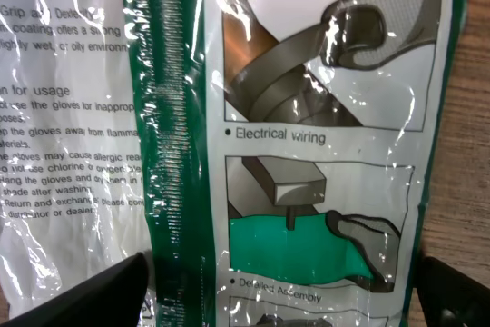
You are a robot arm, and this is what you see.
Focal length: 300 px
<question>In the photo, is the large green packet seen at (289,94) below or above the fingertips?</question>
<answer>Above.</answer>
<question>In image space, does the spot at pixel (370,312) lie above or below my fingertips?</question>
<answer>Below.</answer>
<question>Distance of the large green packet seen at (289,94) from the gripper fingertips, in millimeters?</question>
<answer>About 56 mm.</answer>
